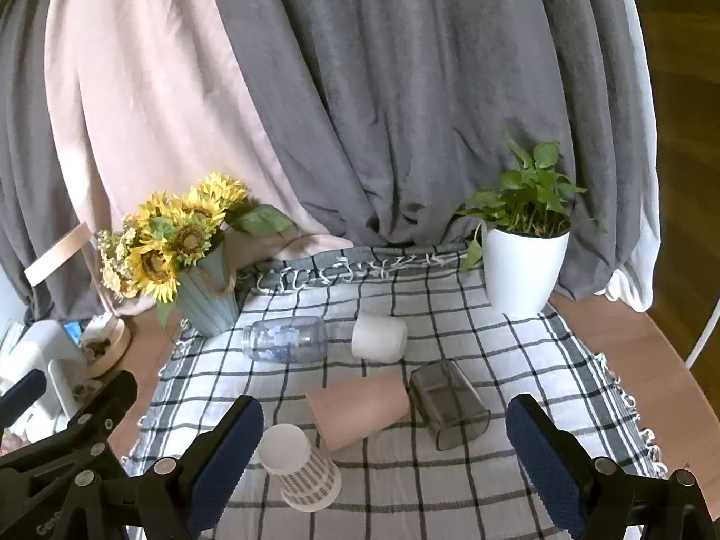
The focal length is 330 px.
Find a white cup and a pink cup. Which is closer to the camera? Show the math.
White cup: at (379, 336), depth ≈ 42.6 cm
Pink cup: at (358, 409), depth ≈ 33.3 cm
Compare the depths: 33.3 < 42.6
Closer: pink cup
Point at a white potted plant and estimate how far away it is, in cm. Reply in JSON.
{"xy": [525, 262], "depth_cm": 42.3}
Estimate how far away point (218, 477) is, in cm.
7.5
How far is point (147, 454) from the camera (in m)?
0.34
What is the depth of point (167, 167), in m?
0.47
